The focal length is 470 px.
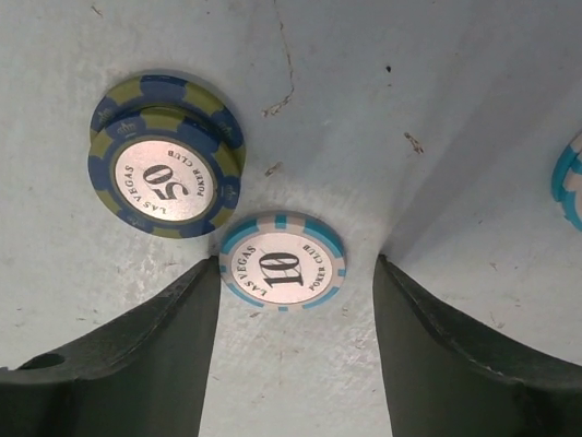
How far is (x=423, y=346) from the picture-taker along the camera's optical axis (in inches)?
3.50

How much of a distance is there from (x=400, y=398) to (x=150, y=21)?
10.3 cm

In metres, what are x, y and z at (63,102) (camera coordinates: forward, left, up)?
(0.118, 0.057, 0.029)

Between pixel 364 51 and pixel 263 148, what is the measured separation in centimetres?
3.5

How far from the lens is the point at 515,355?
0.076m

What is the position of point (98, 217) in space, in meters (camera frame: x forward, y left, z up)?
(0.142, 0.058, 0.000)

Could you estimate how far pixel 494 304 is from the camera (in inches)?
6.23

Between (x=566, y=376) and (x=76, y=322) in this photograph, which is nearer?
(x=566, y=376)

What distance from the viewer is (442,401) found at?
0.078 m

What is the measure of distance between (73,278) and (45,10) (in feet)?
0.293

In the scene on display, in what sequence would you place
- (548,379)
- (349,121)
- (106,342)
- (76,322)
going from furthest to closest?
(76,322) > (349,121) > (106,342) > (548,379)

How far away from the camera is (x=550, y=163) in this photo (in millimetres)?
121

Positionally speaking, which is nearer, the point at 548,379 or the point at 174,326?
the point at 548,379

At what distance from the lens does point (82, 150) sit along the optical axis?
0.417 feet

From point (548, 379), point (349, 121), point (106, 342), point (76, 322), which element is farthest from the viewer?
point (76, 322)

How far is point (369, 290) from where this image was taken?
0.157 meters

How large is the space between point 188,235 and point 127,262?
3.2 centimetres

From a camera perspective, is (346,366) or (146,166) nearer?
(146,166)

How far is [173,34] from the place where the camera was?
0.346ft

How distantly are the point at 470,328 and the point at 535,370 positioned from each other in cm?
2.5

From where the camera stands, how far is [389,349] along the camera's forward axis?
0.121m

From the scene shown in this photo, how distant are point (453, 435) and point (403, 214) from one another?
72 mm

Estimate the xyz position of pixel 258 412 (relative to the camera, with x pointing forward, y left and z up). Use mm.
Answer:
(214, 15, -88)
